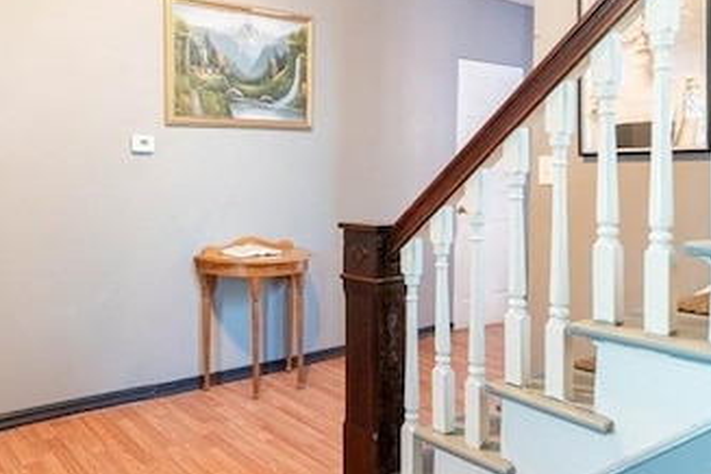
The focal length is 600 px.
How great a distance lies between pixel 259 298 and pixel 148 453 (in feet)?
3.03

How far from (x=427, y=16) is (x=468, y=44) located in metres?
0.47

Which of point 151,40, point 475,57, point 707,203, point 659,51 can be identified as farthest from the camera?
point 475,57

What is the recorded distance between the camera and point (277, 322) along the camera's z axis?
347cm

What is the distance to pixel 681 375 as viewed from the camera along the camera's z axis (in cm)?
133

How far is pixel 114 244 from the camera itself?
276cm

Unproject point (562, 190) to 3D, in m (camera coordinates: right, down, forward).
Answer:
(0.46, -0.12, 1.52)

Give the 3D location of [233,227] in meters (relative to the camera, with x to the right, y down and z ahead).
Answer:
(-0.67, -0.06, 3.22)

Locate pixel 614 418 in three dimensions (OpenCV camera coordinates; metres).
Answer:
(0.52, 0.37, 1.43)

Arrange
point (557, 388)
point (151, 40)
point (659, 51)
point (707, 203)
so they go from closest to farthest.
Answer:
point (659, 51)
point (557, 388)
point (707, 203)
point (151, 40)

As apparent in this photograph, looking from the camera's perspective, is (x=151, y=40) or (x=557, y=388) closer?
(x=557, y=388)

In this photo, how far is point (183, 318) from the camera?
10.0 feet

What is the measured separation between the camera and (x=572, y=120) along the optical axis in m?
1.51

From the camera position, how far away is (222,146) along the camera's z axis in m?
3.12

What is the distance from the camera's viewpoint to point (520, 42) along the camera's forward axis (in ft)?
16.0

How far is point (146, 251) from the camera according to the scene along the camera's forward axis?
9.46ft

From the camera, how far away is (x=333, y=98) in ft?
11.9

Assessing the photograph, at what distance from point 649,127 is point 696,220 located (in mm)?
361

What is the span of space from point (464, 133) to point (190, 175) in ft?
7.32

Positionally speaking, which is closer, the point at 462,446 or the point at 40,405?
the point at 462,446

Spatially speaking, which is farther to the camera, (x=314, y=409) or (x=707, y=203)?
(x=314, y=409)

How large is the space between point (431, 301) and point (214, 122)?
195 centimetres

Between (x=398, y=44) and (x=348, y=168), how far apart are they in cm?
92
